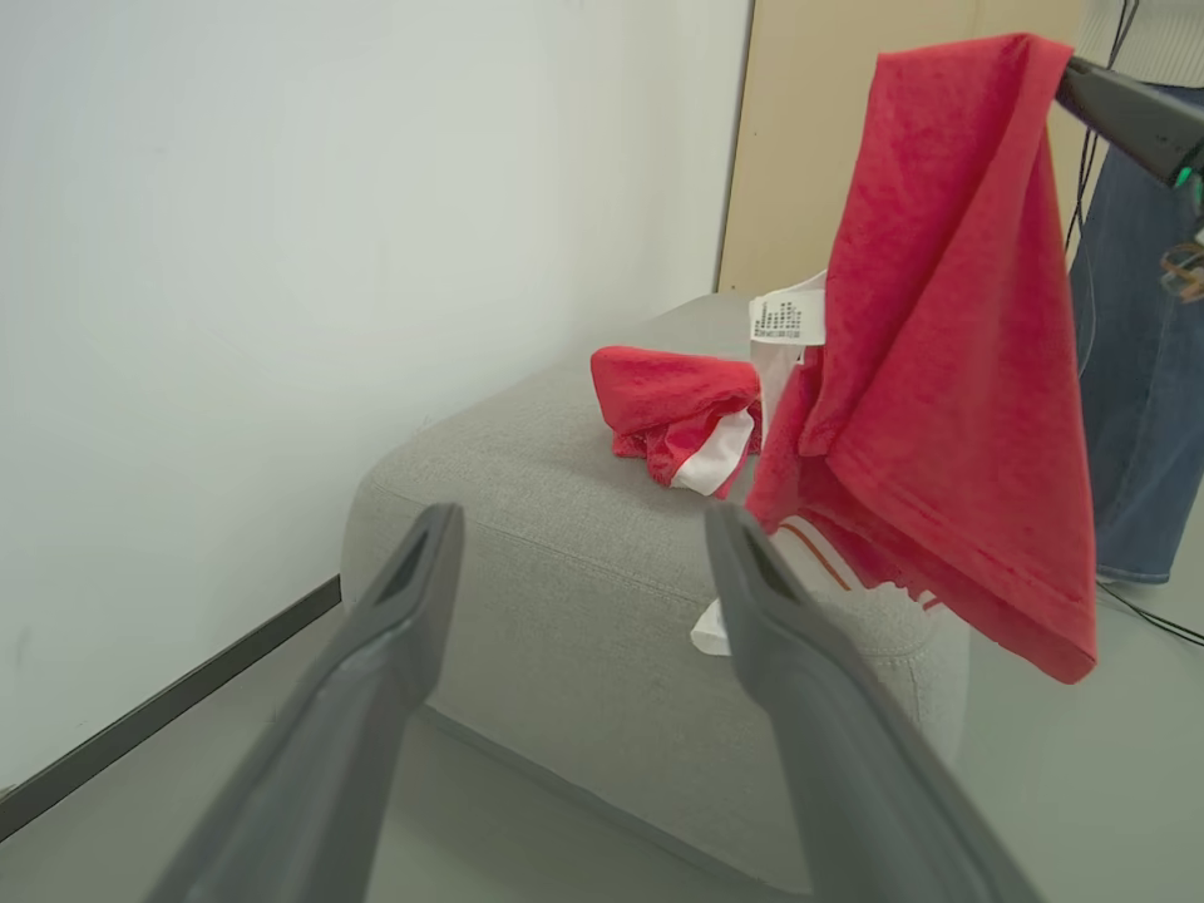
how long is the red fabric at (923, 459) actually, not in the image
I need it in meters. Return JSON. -> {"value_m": 0.252}
